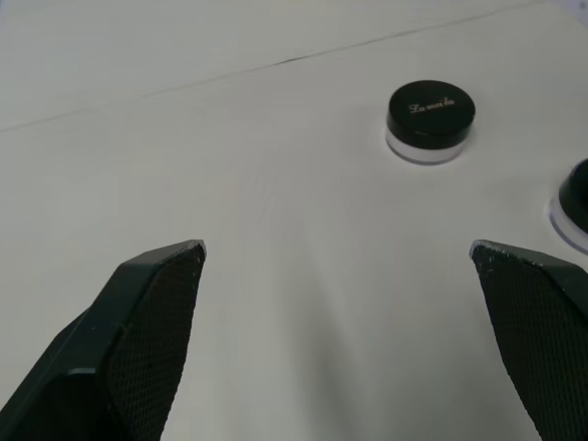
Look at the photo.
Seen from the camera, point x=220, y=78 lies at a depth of 32.7 centimeters.
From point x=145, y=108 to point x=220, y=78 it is 6.4 centimeters.
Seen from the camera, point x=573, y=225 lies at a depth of 19.5 centimeters.
